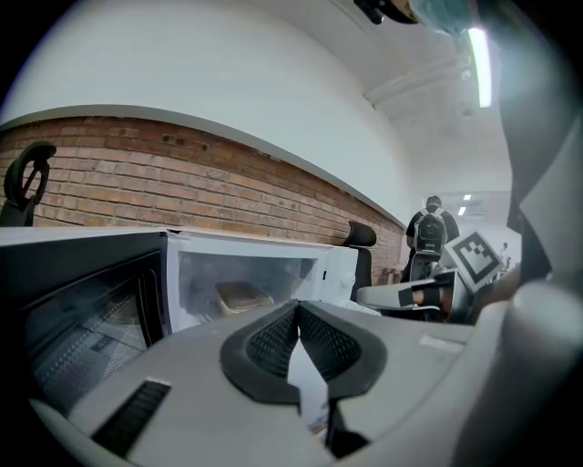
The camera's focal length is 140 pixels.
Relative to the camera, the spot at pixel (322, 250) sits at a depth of 32.5 centimetres.
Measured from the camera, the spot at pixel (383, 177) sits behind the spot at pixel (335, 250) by 91.2 centimetres.
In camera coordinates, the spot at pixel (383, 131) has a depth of 127.3 centimetres.
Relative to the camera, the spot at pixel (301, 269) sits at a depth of 36.9 centimetres.
